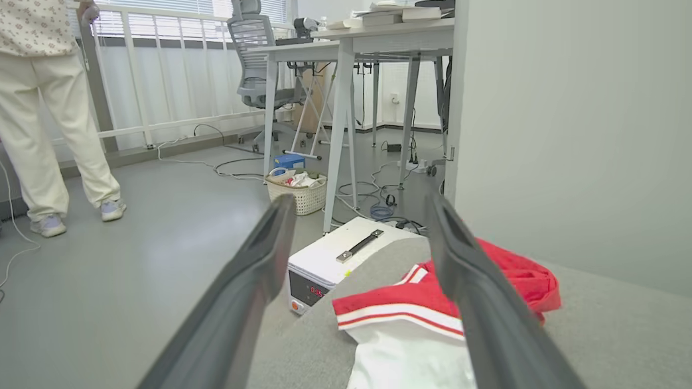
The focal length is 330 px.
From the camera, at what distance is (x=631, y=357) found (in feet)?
1.018

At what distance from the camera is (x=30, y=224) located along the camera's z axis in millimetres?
1623

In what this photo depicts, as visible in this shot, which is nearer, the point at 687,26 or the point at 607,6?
the point at 687,26

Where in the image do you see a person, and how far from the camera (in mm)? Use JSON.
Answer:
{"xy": [34, 87], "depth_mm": 1256}

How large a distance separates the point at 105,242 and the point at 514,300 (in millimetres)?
1789

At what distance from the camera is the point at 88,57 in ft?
7.237

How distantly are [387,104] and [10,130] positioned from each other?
281.1cm

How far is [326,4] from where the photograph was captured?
325.5cm

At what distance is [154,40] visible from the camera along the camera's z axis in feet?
8.213

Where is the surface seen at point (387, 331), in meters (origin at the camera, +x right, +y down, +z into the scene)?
(0.042, 0.138, 0.329)

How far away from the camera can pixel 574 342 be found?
13.10 inches

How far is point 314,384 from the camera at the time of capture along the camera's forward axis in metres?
0.321

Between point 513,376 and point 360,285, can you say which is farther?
point 360,285

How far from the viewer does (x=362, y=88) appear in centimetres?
287.9

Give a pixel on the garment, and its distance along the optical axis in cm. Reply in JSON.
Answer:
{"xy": [412, 353], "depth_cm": 31.1}

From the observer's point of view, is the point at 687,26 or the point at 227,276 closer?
the point at 227,276

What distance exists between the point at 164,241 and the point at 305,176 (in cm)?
69.7

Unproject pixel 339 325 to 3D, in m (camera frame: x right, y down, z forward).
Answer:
(-0.007, 0.144, 0.358)

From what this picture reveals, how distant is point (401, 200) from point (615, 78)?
124.4cm
